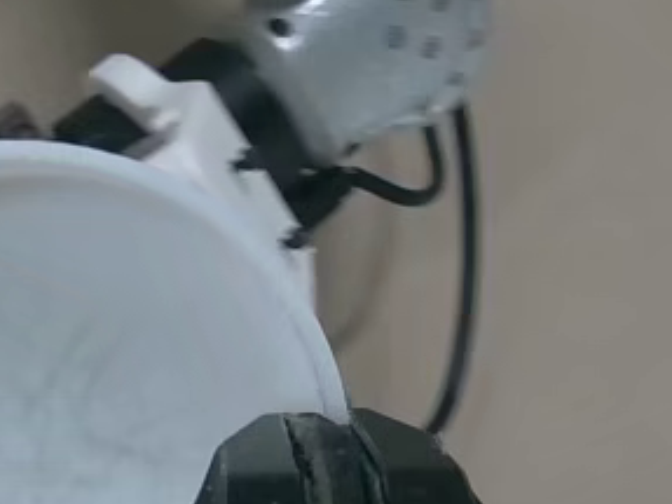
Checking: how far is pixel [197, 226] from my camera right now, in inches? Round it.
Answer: 4 in.
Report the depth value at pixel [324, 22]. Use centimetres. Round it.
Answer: 22 cm.
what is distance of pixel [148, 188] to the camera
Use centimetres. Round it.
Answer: 10 cm.
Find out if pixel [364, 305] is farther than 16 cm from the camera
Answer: Yes.
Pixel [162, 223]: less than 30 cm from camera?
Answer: Yes.
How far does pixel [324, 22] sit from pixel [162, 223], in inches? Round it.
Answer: 5 in.
